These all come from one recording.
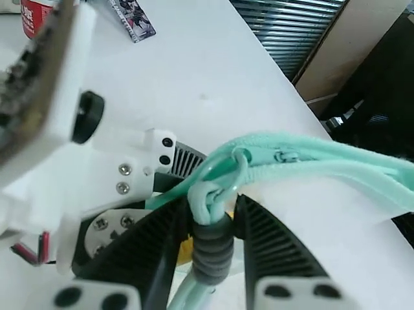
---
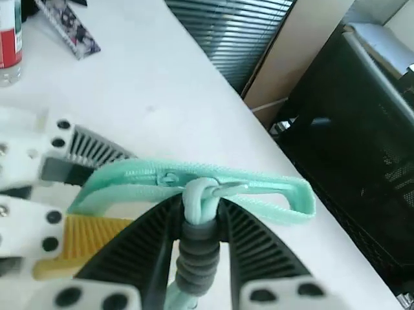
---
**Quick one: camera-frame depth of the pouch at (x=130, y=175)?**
~0.152 meters

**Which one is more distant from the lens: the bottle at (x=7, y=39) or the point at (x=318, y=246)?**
the point at (x=318, y=246)

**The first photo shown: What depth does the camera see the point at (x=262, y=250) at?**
~0.094 meters

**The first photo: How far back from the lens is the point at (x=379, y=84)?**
~0.592 meters

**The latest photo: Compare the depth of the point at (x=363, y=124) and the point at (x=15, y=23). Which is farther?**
the point at (x=363, y=124)

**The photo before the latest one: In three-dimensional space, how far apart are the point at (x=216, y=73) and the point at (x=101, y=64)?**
~0.182 meters

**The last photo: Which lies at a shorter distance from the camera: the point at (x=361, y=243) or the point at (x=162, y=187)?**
the point at (x=162, y=187)

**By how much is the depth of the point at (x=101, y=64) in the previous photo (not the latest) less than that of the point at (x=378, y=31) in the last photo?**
1.089 meters

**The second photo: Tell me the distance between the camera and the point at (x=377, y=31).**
~1.473 meters

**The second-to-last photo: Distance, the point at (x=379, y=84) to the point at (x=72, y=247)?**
~0.634 meters

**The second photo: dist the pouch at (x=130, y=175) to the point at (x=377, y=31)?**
~1.702 meters

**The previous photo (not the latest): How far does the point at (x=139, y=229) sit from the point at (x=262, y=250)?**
~0.045 meters

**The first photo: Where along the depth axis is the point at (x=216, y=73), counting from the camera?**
~0.487 meters

